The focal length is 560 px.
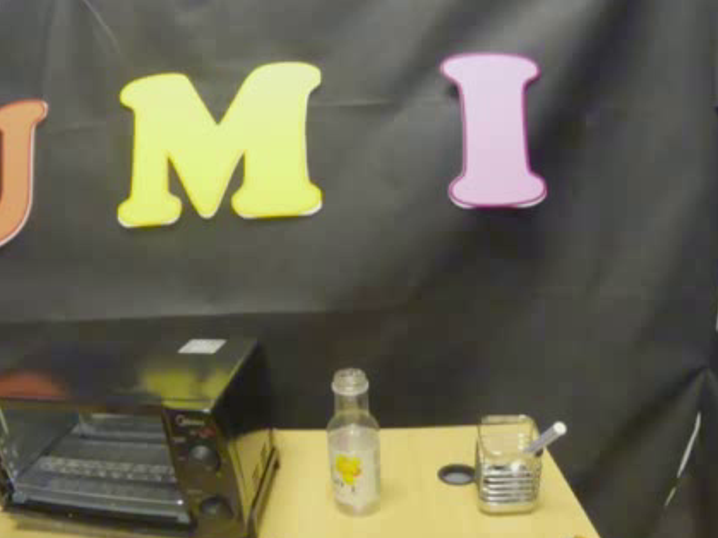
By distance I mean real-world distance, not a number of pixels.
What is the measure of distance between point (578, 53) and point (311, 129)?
0.461 metres

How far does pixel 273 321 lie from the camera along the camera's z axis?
844 mm

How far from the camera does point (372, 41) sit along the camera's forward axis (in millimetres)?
826

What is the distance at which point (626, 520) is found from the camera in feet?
2.859

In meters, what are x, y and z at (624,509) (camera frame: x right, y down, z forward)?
(0.514, 0.519, 0.870)

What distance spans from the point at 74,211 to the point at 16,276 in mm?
174

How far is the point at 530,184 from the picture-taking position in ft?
2.701

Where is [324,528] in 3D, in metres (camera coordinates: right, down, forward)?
(-0.043, 0.317, 0.530)

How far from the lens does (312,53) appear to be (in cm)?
83.0

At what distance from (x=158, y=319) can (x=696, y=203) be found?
0.931 m

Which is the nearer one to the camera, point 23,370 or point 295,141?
point 23,370

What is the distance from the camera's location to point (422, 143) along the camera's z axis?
2.712 feet

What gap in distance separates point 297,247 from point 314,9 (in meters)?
0.461

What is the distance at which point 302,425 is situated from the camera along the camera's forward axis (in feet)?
2.799

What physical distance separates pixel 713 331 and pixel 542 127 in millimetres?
511

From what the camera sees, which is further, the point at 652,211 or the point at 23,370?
the point at 652,211

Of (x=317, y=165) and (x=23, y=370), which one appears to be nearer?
(x=23, y=370)

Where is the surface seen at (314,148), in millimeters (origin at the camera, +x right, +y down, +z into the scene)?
(-71, -215, 833)

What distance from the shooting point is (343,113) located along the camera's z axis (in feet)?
2.723

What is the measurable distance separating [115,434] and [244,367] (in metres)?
0.223

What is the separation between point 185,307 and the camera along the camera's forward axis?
33.27 inches
